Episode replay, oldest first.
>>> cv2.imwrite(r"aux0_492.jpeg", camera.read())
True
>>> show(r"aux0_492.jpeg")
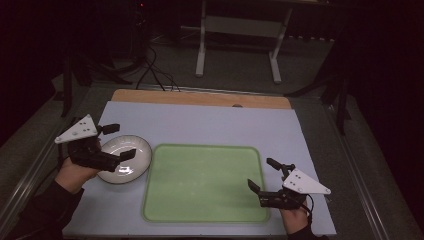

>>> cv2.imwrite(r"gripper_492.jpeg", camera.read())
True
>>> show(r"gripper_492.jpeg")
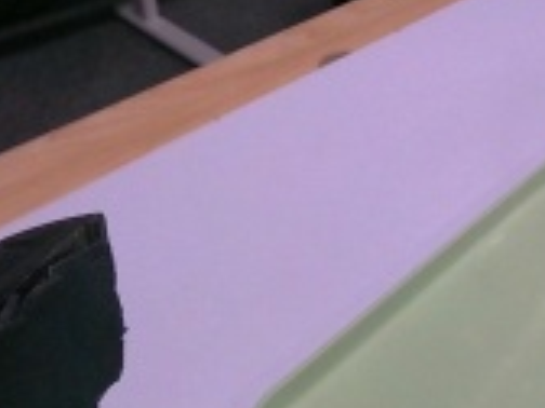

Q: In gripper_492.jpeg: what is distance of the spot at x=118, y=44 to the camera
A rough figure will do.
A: 1987 mm
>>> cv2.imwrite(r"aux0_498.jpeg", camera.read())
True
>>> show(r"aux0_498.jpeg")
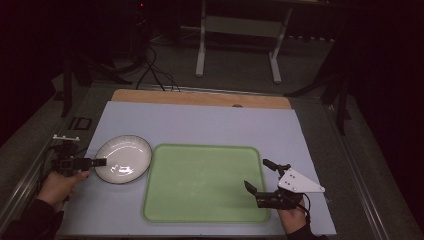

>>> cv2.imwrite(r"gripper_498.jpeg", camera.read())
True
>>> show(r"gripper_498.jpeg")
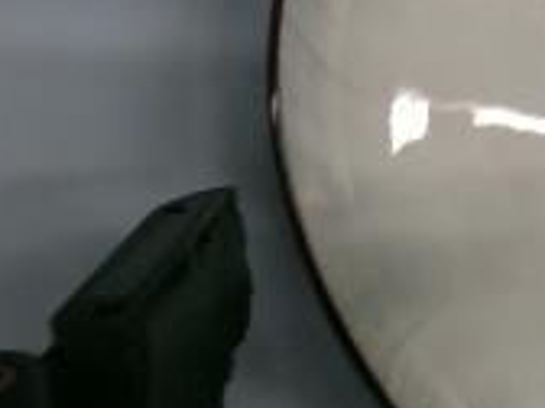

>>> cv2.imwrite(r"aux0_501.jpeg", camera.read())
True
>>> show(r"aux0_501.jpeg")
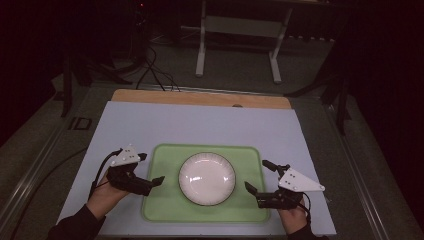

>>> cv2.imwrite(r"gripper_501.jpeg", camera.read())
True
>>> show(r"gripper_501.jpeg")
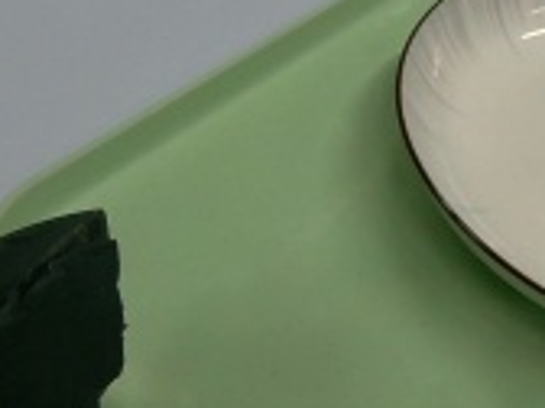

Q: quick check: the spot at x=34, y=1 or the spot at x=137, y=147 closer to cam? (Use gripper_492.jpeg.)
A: The spot at x=137, y=147
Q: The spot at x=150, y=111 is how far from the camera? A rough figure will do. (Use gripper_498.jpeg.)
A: 141 mm
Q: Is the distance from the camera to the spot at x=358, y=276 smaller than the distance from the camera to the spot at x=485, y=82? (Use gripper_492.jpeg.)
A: Yes
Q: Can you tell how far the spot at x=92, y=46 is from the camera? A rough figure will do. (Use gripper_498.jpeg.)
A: 142 mm
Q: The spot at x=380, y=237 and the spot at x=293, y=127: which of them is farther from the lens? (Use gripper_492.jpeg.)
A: The spot at x=293, y=127
